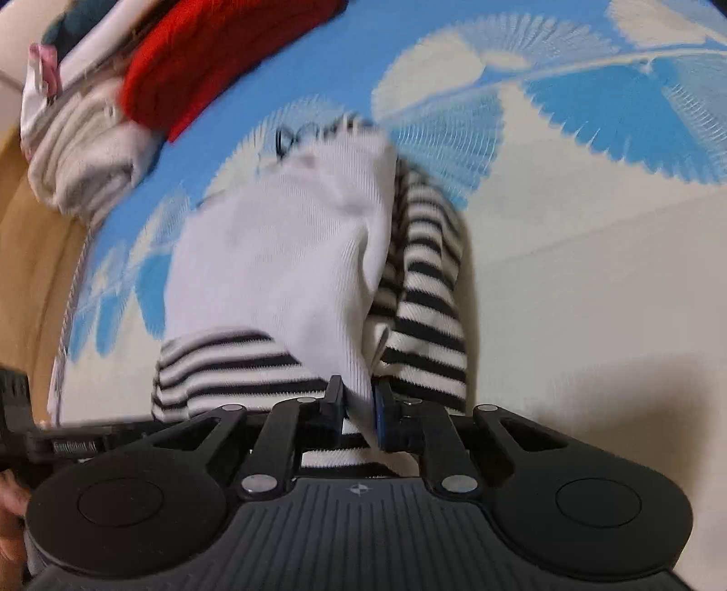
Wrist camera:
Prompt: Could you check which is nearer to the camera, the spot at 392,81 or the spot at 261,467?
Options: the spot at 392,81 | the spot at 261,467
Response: the spot at 261,467

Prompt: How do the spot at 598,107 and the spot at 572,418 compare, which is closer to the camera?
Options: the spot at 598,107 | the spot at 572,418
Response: the spot at 572,418

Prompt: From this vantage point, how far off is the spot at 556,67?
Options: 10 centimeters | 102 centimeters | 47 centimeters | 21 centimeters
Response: 21 centimeters

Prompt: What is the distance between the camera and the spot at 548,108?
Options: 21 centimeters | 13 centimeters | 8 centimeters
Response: 21 centimeters

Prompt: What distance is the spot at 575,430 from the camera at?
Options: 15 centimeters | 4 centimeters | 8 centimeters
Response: 15 centimeters

